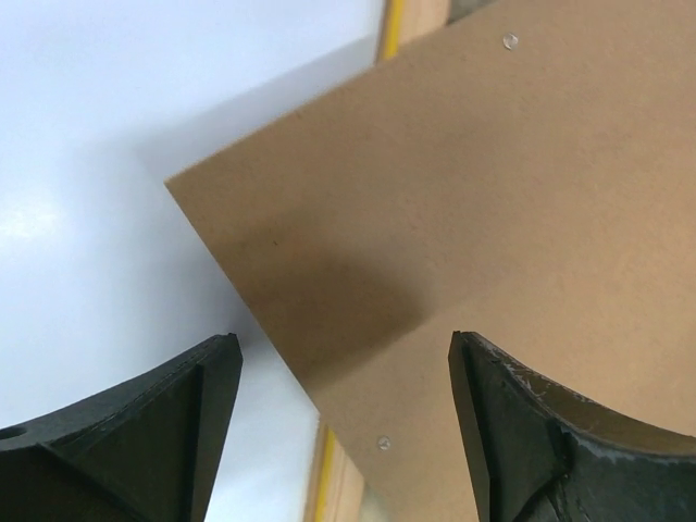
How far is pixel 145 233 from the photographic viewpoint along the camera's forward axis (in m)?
0.144

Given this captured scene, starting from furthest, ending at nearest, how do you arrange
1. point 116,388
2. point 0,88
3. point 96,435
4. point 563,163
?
point 563,163 > point 0,88 > point 116,388 > point 96,435

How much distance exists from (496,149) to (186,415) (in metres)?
0.123

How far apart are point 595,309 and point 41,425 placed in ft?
0.652

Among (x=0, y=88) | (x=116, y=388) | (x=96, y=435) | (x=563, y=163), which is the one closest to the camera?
(x=96, y=435)

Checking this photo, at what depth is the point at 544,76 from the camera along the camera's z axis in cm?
15.5

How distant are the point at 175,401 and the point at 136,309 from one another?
2.33 inches

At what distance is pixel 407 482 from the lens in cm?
18.3

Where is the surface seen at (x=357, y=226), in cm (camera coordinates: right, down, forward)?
(0.3, -1.1, 14.5)

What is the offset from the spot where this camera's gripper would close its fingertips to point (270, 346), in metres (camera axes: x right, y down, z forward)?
(-0.027, 0.004, 0.019)

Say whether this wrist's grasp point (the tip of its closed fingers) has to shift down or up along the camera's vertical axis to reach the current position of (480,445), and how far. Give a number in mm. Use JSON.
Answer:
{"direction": "down", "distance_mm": 21}

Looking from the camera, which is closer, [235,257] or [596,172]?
[235,257]

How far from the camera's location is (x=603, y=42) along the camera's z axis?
0.163 m

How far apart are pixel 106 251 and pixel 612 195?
0.609 ft

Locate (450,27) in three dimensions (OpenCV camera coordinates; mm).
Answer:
(32, -72, 142)

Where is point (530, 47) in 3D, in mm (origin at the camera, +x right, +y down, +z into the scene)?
(60, -71, 151)

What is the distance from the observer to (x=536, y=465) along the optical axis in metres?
0.081

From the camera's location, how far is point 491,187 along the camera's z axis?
0.158 m

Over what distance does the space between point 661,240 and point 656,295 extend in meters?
0.027

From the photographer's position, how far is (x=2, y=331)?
0.457 feet

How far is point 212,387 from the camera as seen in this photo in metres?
0.124

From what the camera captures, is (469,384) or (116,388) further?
(469,384)

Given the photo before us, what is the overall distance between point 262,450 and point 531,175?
5.55 inches

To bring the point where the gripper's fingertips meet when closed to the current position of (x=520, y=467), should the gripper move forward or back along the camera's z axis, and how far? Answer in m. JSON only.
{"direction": "back", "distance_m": 0.059}

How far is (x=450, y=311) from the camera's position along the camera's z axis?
166 mm

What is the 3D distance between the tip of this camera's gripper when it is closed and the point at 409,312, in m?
0.026

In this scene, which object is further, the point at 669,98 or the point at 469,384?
the point at 669,98
